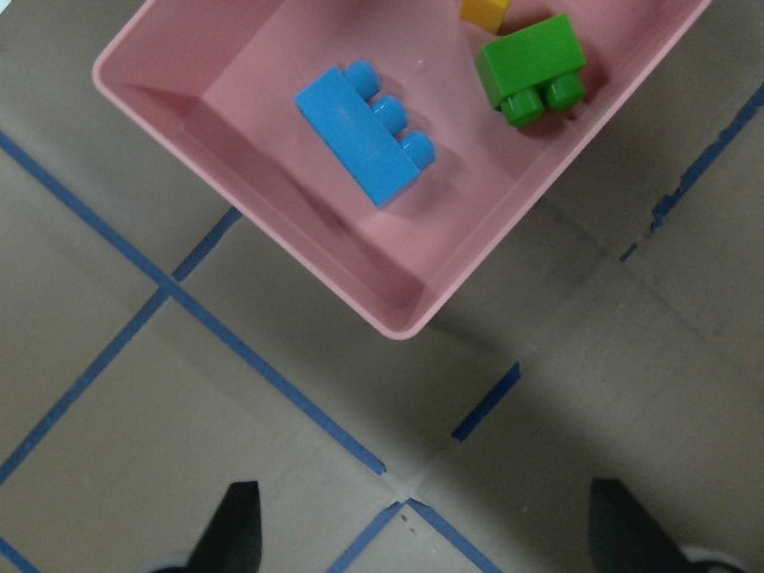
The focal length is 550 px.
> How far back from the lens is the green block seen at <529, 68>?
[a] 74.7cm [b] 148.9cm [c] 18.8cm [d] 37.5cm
[d]
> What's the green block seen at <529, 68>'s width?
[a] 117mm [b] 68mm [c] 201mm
[b]
